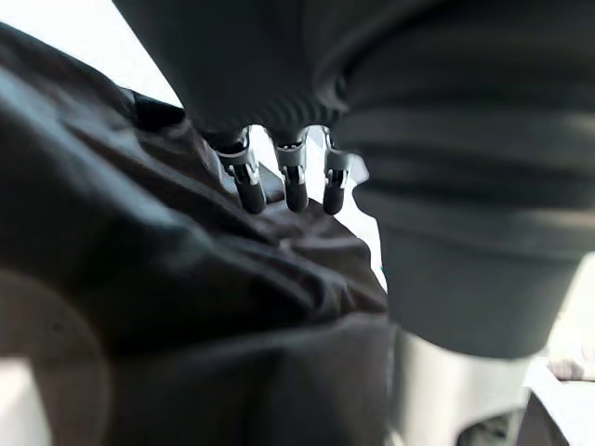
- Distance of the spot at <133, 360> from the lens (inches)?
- Approx. 4.7in.
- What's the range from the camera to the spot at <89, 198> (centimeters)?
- Approx. 12.8cm.
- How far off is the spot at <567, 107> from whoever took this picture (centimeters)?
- Approx. 4.6cm.
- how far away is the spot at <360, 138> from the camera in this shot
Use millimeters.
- Approx. 67mm.
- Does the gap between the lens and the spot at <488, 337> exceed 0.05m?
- Yep.
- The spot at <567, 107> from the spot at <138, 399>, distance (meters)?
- Approx. 0.162m.
